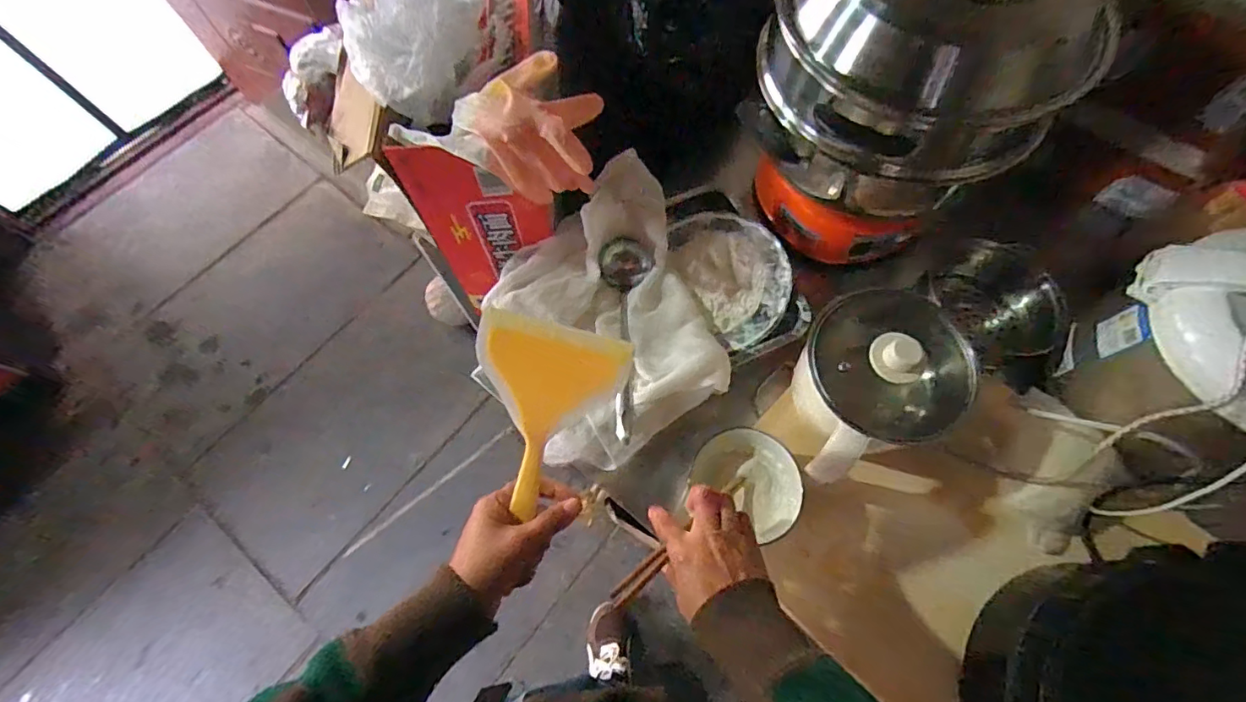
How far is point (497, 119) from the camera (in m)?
0.530
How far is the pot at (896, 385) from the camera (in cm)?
56.8
